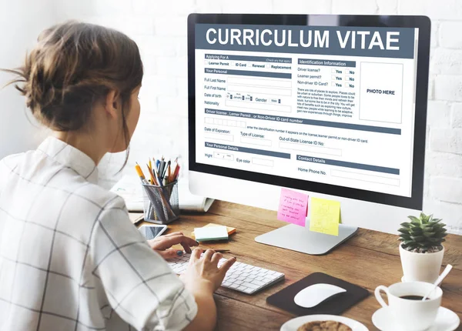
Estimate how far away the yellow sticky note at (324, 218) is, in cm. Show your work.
Opposite edges: (325, 198), (325, 234)
True span across the view ≈ 8.1 cm
Span in the image = 234 - 198 = 36 px
Focal length ≈ 620 px
Depth = focal length · true span / span in the image = 620 · 8.1 / 36 = 139.5 cm
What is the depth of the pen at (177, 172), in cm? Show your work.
Opposite edges: (177, 164), (174, 180)
True span across the view ≈ 4.5 cm
Span in the image = √((177 - 174)² + (180 - 164)²) = 16 px
Depth = focal length · true span / span in the image = 620 · 4.5 / 16 = 174.4 cm
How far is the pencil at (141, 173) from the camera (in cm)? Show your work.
Opposite edges: (136, 163), (145, 184)
True span across the view ≈ 6.0 cm
Span in the image = √((145 - 136)² + (184 - 163)²) = 23 px
Depth = focal length · true span / span in the image = 620 · 6.0 / 23 = 161.7 cm
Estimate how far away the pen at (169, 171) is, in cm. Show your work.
Opposite edges: (170, 160), (168, 183)
True span across the view ≈ 6.0 cm
Span in the image = √((170 - 168)² + (183 - 160)²) = 23 px
Depth = focal length · true span / span in the image = 620 · 6.0 / 23 = 161.7 cm
